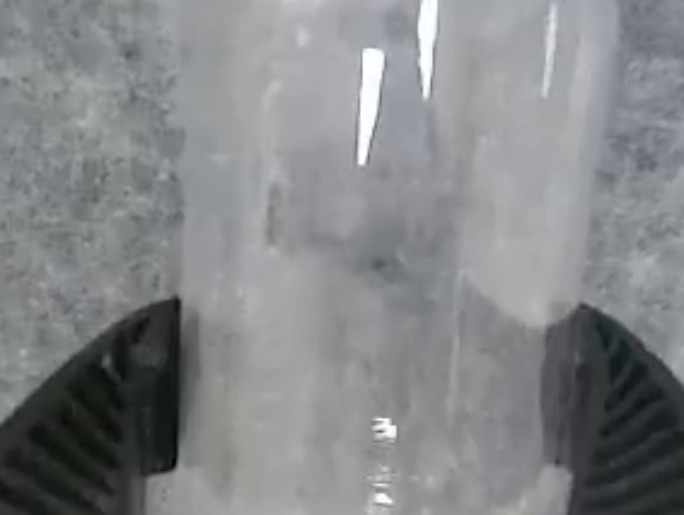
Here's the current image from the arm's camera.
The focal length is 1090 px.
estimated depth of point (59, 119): 182 mm
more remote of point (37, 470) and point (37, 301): Point (37, 301)
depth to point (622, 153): 204 mm
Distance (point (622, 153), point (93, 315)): 101 mm
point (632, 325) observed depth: 211 mm
